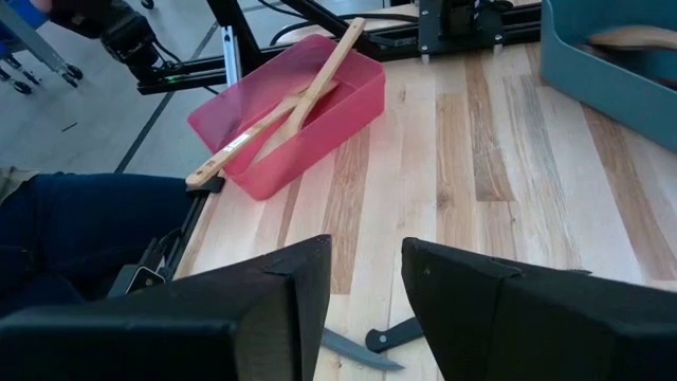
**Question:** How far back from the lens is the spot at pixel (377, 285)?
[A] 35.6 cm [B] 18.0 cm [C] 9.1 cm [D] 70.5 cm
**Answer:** [A] 35.6 cm

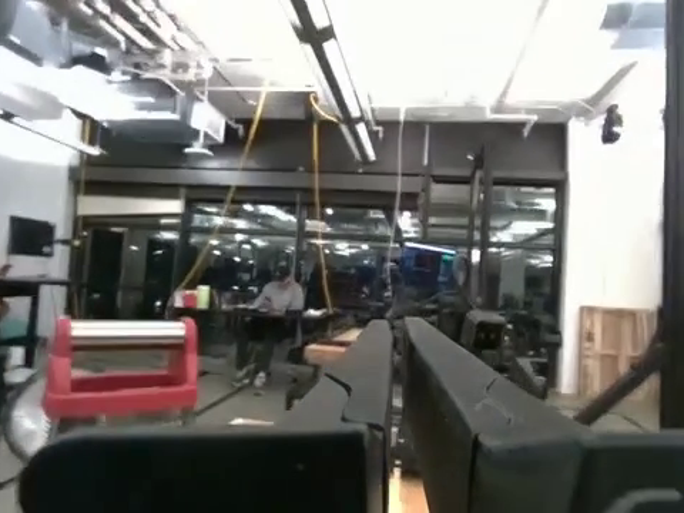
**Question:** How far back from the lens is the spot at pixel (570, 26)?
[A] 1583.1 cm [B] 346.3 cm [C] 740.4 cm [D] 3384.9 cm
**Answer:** [B] 346.3 cm

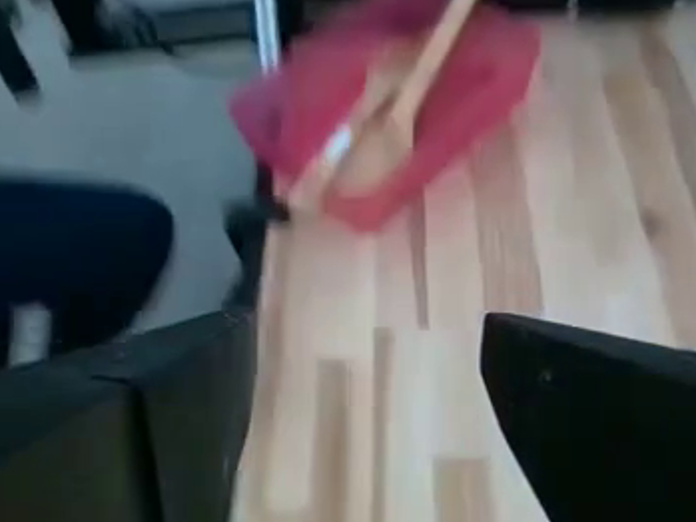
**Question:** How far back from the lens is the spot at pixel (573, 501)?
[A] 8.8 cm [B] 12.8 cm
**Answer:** [A] 8.8 cm

